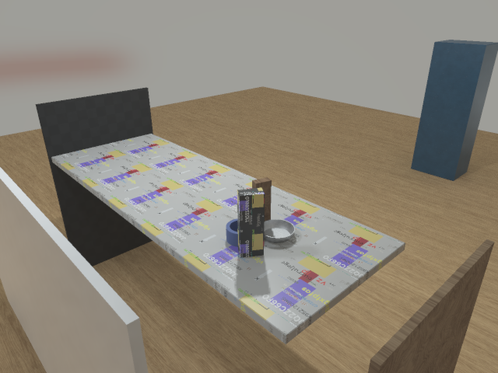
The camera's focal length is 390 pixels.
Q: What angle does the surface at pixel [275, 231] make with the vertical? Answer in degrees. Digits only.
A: 89
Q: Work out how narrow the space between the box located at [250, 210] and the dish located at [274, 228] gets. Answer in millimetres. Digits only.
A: 27
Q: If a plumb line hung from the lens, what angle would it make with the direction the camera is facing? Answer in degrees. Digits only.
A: 65
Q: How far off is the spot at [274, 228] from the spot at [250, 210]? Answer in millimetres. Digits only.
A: 239
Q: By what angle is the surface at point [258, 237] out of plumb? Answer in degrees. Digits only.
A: 0
